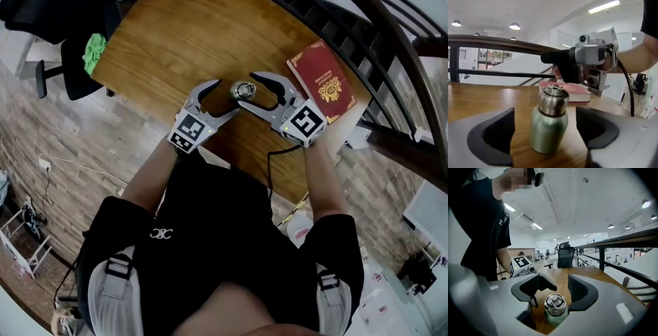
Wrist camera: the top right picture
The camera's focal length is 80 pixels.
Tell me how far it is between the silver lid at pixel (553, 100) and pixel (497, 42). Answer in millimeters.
About 498 mm.
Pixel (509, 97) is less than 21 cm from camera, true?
No.
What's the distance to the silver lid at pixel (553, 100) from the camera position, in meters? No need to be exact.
About 0.12 m.
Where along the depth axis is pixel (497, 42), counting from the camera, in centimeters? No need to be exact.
About 36 cm.
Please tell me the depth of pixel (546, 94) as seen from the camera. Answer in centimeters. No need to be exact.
About 12 cm.
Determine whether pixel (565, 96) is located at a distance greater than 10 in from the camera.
No.
